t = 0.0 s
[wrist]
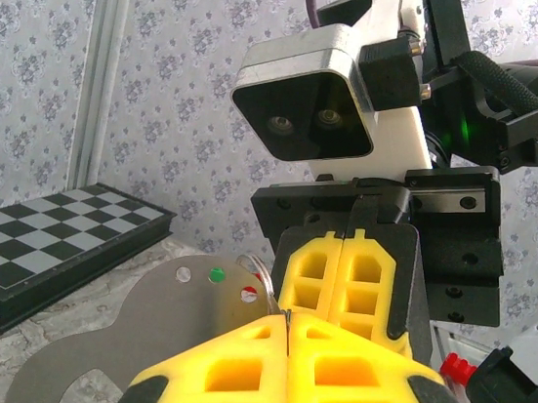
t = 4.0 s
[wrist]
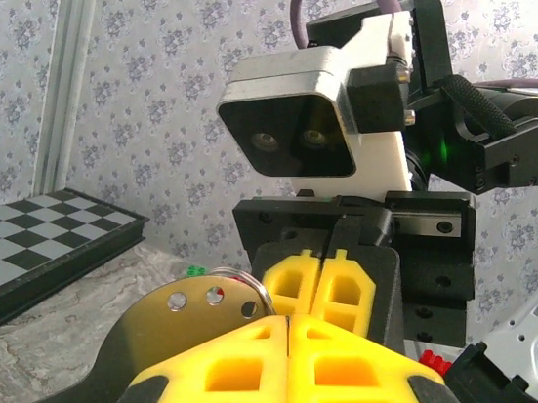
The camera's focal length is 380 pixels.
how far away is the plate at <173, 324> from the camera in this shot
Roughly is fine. roughly 106 millimetres
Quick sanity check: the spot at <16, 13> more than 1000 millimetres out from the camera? no
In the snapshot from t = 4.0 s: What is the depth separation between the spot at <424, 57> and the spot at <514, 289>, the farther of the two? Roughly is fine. roughly 468 millimetres
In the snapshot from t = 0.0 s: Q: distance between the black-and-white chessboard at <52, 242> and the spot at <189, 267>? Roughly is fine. roughly 504 millimetres
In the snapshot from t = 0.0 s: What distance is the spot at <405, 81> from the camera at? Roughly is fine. roughly 118 millimetres
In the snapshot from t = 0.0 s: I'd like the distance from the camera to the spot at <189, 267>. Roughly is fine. roughly 107 millimetres
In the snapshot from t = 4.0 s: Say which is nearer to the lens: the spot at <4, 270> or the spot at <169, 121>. the spot at <4, 270>
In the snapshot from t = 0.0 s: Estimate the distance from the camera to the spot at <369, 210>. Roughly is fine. roughly 142 millimetres
